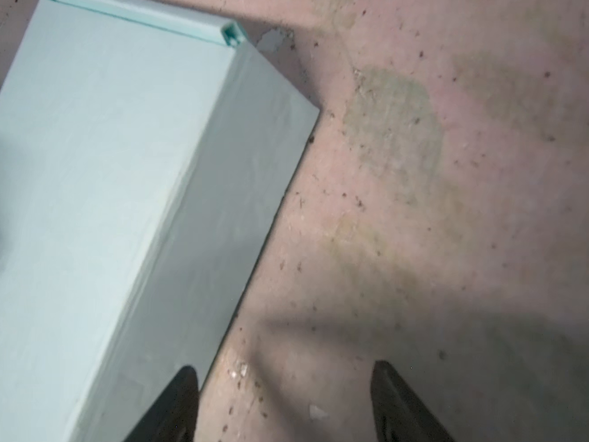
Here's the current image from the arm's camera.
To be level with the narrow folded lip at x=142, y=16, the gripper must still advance 56 millimetres.
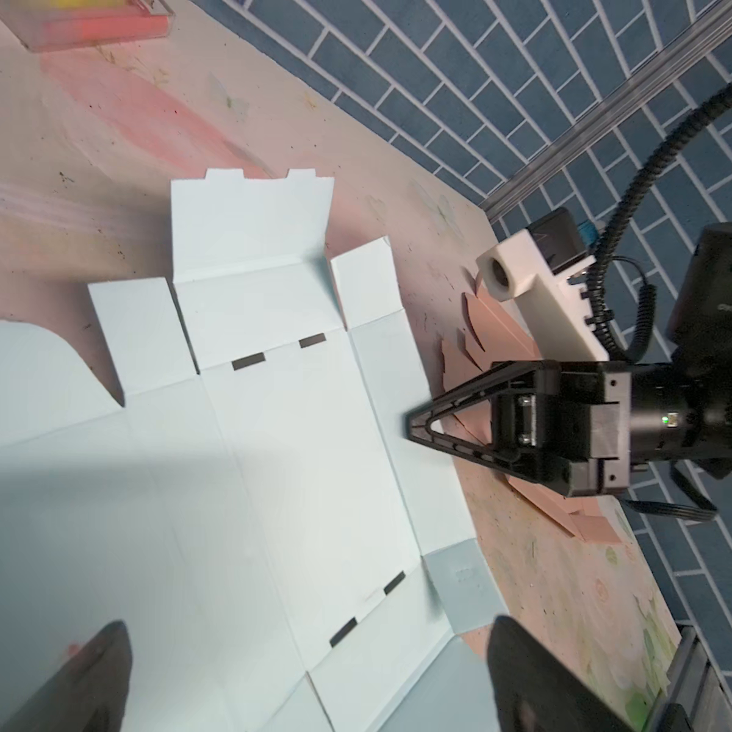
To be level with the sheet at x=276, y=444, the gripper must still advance 125 millimetres.
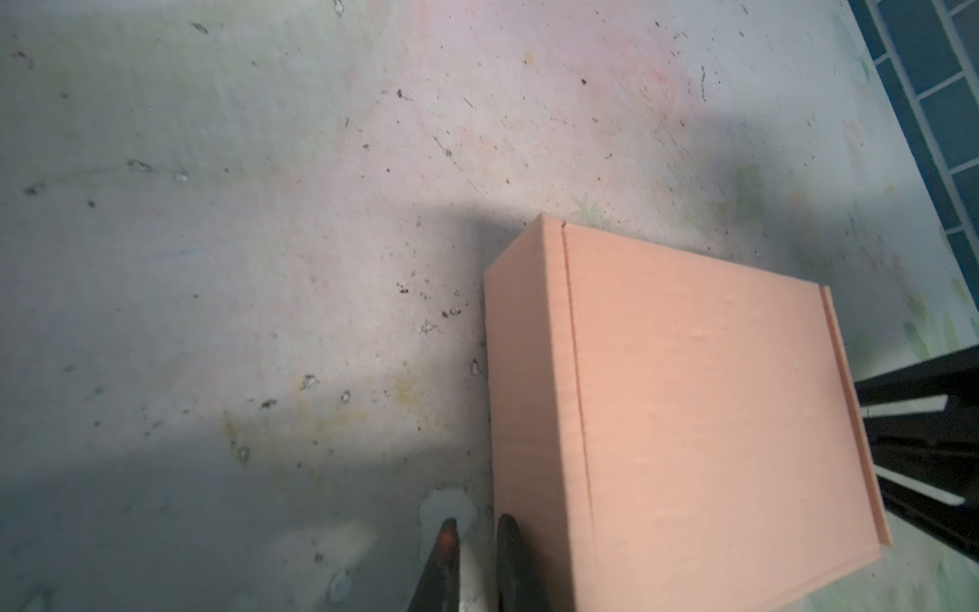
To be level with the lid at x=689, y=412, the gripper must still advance 24 millimetres.
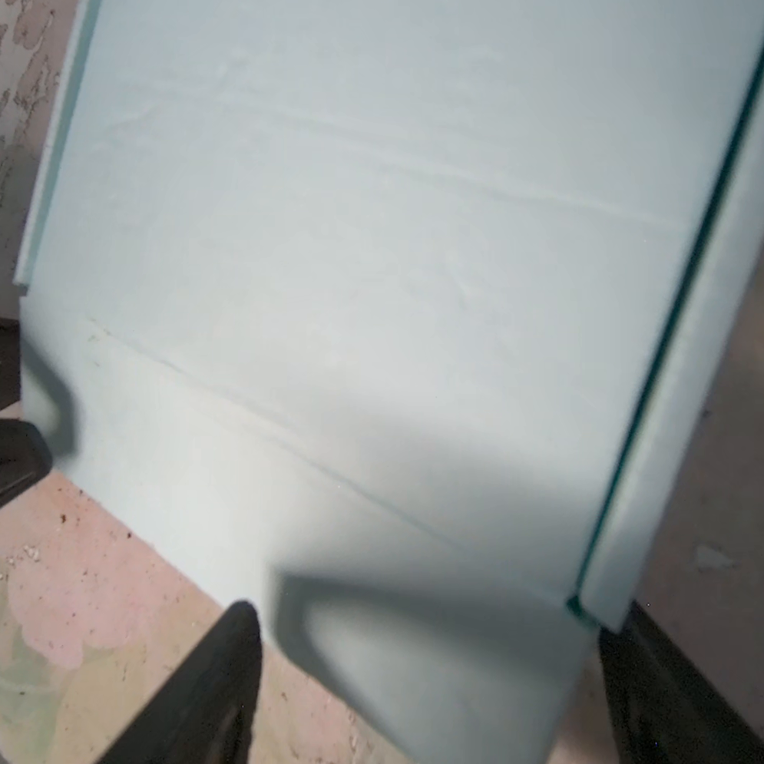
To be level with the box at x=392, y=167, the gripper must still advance 27 millimetres.
